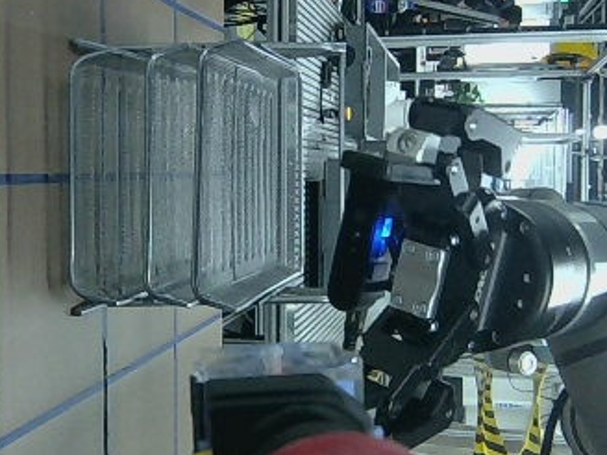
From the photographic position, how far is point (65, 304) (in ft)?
2.845

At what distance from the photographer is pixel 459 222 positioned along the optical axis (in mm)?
354

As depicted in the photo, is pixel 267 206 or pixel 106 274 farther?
pixel 267 206

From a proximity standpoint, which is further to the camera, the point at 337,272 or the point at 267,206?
the point at 267,206

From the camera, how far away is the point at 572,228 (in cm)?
42.8

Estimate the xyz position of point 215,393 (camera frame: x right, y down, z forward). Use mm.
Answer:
(-18, 34, 175)

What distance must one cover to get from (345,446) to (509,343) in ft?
0.955

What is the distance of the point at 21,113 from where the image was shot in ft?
2.546

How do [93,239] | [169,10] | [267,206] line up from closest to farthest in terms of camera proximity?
[93,239], [267,206], [169,10]

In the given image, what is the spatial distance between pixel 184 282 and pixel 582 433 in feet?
1.504

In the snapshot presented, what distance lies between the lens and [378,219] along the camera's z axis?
0.413 m

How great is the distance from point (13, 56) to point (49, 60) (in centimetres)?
6.5

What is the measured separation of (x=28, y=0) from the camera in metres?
0.783

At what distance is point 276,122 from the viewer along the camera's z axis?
1011 mm

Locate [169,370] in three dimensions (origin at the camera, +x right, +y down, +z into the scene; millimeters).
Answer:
(-180, 192, 1160)

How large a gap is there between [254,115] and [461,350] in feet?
2.118

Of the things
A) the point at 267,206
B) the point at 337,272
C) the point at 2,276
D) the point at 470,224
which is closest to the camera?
the point at 470,224

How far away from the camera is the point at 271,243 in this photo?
3.349 ft

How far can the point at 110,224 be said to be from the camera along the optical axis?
879 mm

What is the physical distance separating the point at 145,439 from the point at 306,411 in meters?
0.967

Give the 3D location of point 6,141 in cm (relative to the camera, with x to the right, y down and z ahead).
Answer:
(-26.1, -7.6, 75.1)

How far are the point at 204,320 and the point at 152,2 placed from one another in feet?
1.556

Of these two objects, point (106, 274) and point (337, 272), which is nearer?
point (337, 272)
